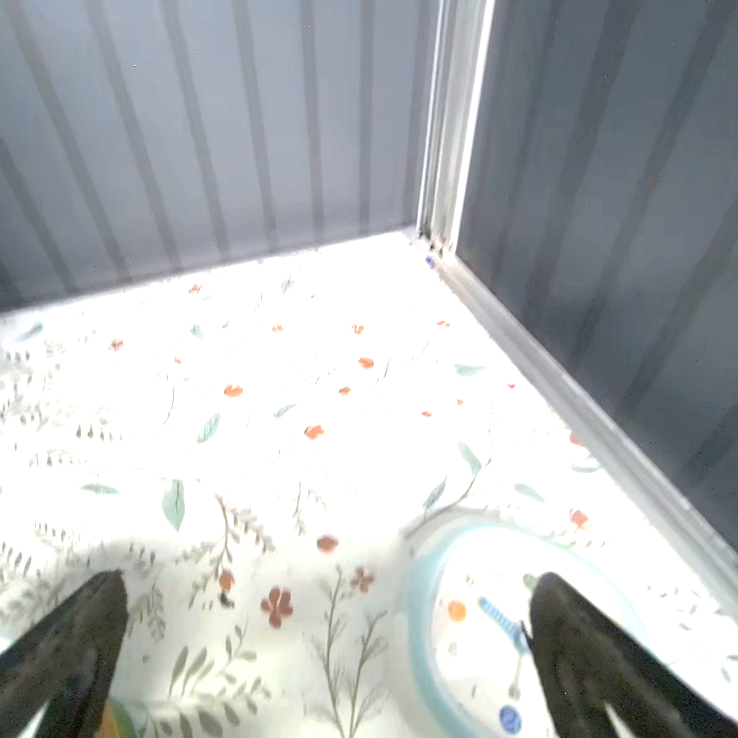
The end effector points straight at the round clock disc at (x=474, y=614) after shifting 66 millimeters right and 87 millimeters down.
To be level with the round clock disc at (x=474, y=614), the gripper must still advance 52 millimeters.
